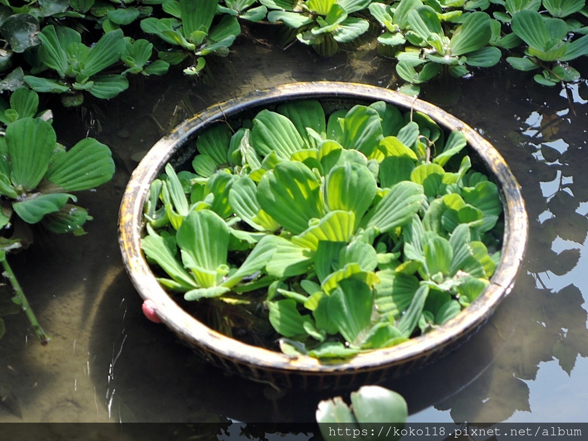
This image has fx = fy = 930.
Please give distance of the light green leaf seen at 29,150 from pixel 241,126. 0.28 metres
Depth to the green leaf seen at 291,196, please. 1.12 metres
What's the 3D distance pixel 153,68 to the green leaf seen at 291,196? 0.40 metres
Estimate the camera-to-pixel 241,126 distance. 1.28 metres
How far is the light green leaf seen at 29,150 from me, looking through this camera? 1.22 metres
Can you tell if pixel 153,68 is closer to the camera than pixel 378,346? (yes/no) No
